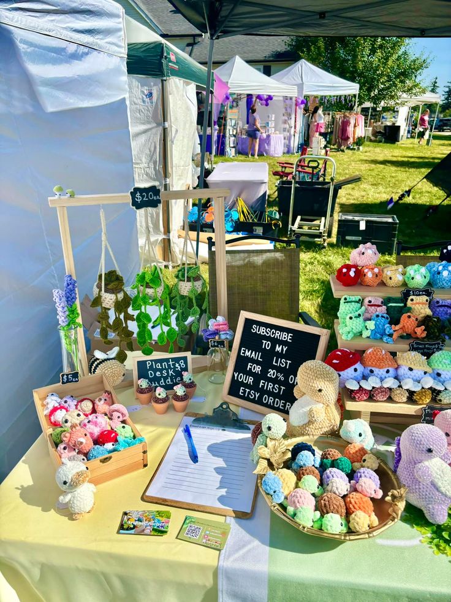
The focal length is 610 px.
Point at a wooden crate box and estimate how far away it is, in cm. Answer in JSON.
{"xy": [99, 464], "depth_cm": 131.5}
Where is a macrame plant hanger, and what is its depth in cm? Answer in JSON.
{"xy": [113, 300], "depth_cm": 162.4}
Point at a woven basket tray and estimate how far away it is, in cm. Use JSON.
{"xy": [378, 504], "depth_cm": 124.1}
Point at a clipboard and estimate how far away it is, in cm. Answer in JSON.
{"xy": [224, 424], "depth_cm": 151.7}
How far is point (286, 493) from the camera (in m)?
1.230
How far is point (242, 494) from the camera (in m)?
1.312
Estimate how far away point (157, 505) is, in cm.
129.0
